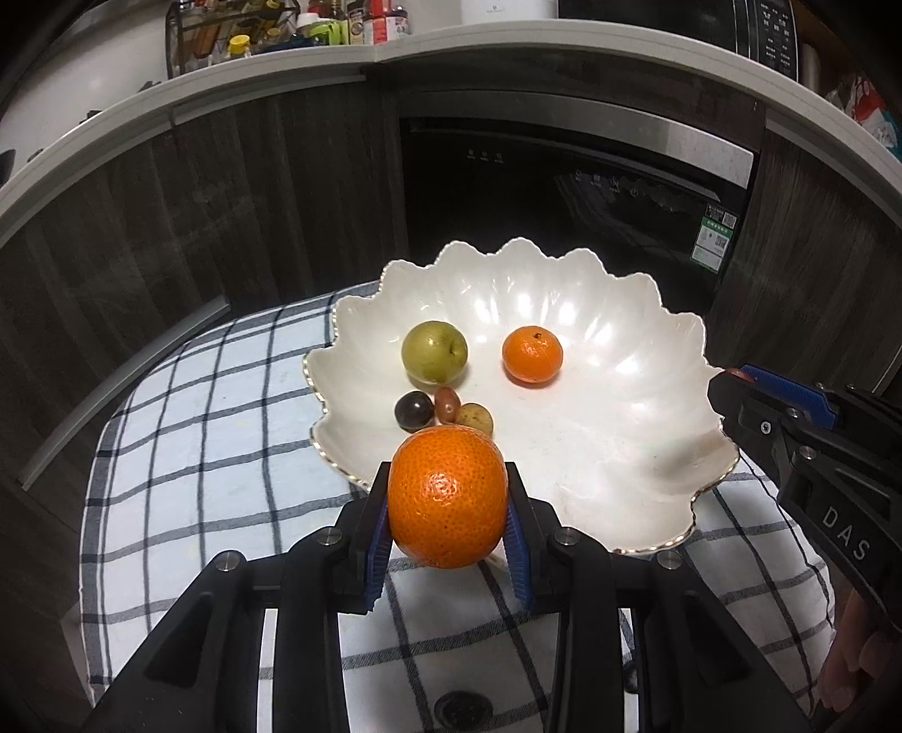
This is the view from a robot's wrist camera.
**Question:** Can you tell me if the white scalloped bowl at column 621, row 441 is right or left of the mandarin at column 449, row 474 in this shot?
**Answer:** right

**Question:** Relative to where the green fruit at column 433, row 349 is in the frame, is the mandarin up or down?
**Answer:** down

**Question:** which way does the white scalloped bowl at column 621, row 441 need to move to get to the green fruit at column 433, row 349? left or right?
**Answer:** left

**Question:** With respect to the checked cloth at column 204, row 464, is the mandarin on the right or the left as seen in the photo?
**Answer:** right

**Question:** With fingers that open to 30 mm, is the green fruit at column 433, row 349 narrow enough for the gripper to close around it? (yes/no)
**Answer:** no

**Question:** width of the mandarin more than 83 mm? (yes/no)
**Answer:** no

